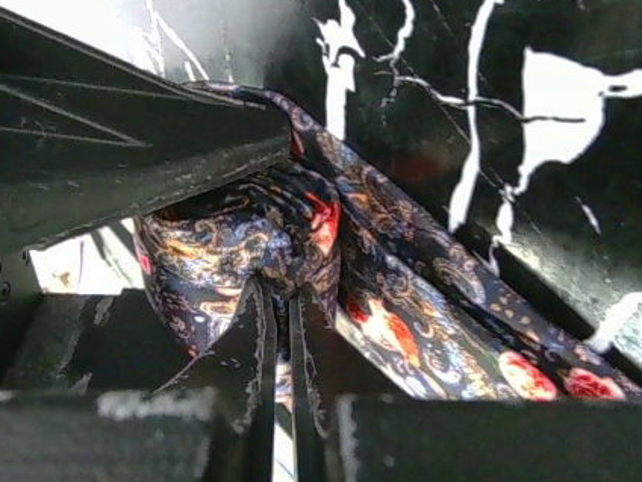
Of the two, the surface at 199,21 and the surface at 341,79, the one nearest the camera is the surface at 341,79.
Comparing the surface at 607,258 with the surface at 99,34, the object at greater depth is the surface at 99,34.
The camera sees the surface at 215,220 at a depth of 133 mm.
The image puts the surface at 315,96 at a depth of 134 mm.
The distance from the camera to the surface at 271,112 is 134 mm.
